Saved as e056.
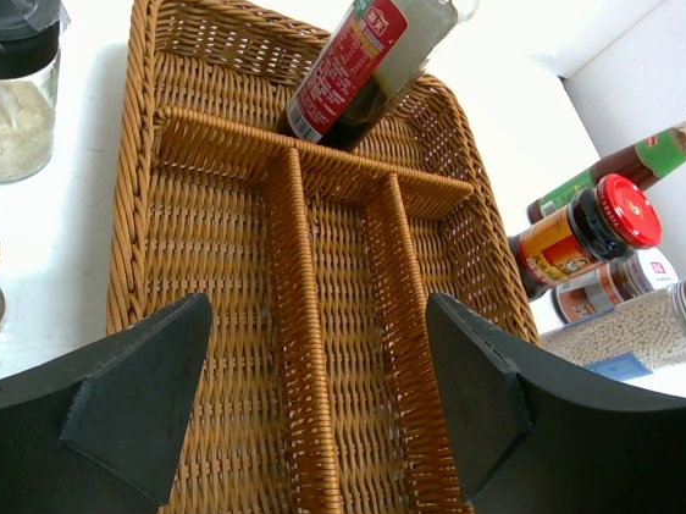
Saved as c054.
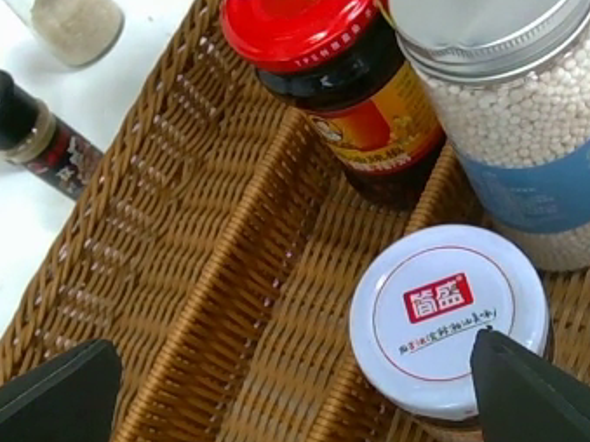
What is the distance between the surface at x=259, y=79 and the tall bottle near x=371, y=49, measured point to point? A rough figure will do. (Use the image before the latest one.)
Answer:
approximately 145 mm
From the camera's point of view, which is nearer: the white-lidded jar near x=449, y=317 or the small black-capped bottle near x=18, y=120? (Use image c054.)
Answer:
the white-lidded jar
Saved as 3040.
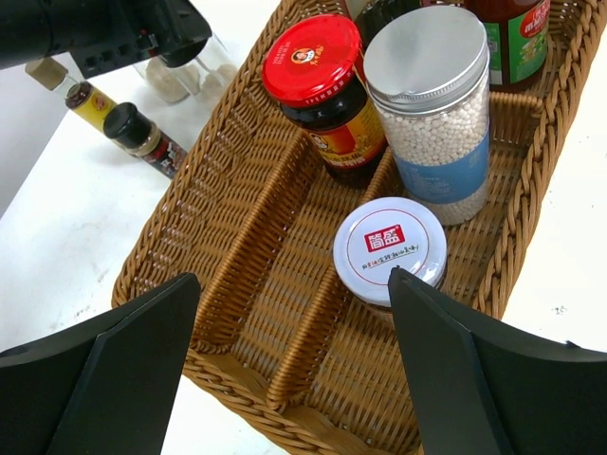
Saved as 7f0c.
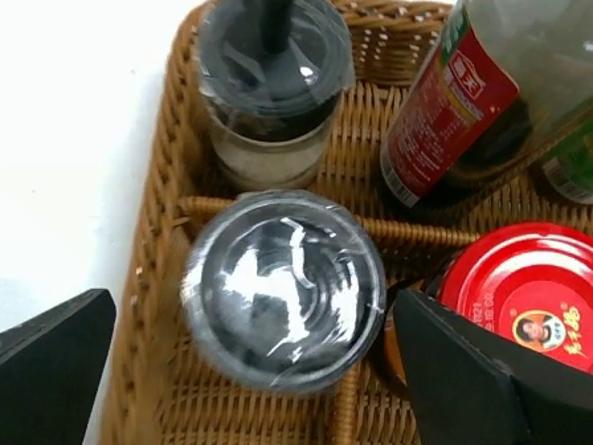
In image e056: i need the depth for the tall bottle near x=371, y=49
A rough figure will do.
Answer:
approximately 289 mm
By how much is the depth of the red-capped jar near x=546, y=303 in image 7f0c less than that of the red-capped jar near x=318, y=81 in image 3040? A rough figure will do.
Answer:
58 mm
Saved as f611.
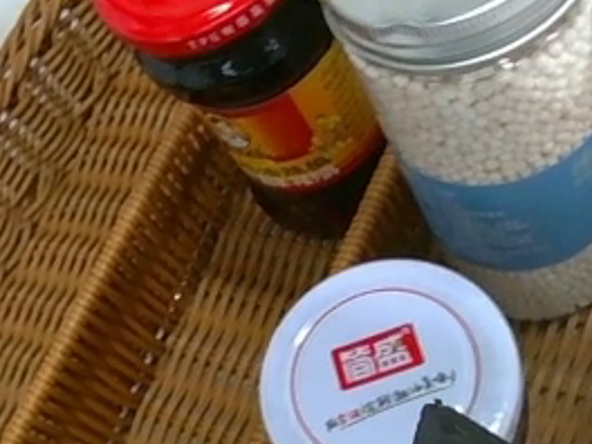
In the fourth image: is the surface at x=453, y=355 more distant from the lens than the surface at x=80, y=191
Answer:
no
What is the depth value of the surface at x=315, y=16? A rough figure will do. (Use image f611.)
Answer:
approximately 241 mm
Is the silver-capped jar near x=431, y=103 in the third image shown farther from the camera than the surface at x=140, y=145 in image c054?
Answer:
no
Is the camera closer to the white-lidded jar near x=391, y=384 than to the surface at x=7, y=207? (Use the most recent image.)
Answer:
yes
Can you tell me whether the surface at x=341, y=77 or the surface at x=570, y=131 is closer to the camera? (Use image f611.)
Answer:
the surface at x=570, y=131
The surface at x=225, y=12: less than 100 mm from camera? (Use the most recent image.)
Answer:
no
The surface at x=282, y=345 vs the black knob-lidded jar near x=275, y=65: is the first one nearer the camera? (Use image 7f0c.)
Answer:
yes
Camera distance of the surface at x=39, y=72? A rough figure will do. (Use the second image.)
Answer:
approximately 566 mm
